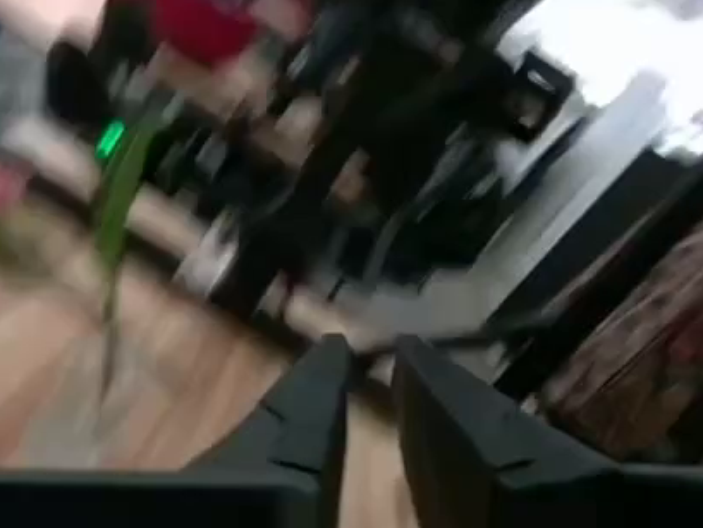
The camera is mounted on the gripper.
Verify: the surface at (x=138, y=269) has smaller depth from the camera than the surface at (x=449, y=439).
(A) No
(B) Yes
A
Compute the depth of the surface at (x=540, y=178) in camera coordinates.
(A) 781 cm
(B) 520 cm
(C) 346 cm
B
So how much further back is the surface at (x=248, y=19) than the surface at (x=33, y=14), then?
(A) 40 cm
(B) 95 cm
(C) 146 cm
(D) 61 cm
D
What's the as-the-crow-flies distance from the surface at (x=308, y=449) to the surface at (x=413, y=281)?
(A) 510 cm
(B) 1112 cm
(C) 234 cm
(D) 2425 cm
C
Determine the distance from the surface at (x=449, y=439) to the surface at (x=540, y=178).
(A) 1094 cm
(B) 2188 cm
(C) 547 cm
(D) 4377 cm
C
Need to know the nearer one: the surface at (x=308, y=449) or the surface at (x=413, y=281).
(A) the surface at (x=308, y=449)
(B) the surface at (x=413, y=281)
A
